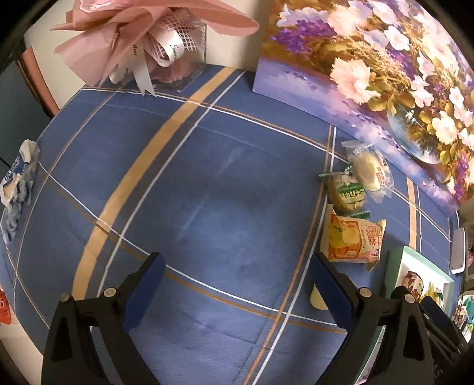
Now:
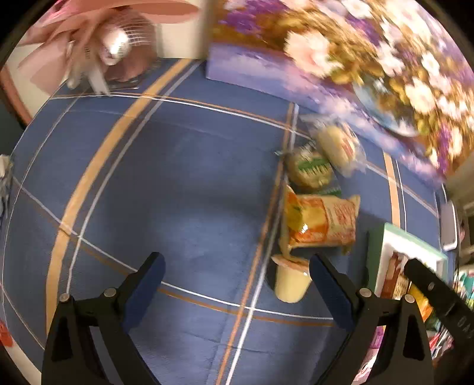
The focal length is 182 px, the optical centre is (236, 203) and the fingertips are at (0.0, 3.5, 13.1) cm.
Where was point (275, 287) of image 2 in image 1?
[311, 296]
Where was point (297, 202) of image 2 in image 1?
[338, 222]
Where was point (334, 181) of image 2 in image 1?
[366, 204]
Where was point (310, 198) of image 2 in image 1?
[348, 220]
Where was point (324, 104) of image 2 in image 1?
[360, 129]
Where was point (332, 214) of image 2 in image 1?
[364, 235]
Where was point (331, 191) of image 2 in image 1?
[362, 213]
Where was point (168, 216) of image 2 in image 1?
[218, 225]
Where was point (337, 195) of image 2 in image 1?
[368, 218]
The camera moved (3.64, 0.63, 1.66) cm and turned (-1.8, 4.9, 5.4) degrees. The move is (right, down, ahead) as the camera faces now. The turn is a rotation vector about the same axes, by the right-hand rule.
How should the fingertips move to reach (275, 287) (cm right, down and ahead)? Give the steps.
In image 1: (311, 296)
Lens distortion: too large to triangulate
Depth ≈ 15.1 cm
Right of the camera ≈ 3.6 cm
Down from the camera ≈ 7.7 cm
Offset = (right, down, depth) - fingertips = (3.6, 7.7, 15.1) - (0.0, 3.5, 13.1) = (3.6, 4.2, 2.0) cm
Between the fingers? no
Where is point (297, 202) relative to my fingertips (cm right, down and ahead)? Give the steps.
In image 1: (338, 222)
Lens distortion: too large to triangulate
Depth ≈ 15.4 cm
Right of the camera ≈ 5.4 cm
Down from the camera ≈ -0.1 cm
Offset = (right, down, depth) - fingertips = (5.4, -0.1, 15.4) - (0.0, 3.5, 13.1) = (5.4, -3.6, 2.3) cm
Between the fingers? no
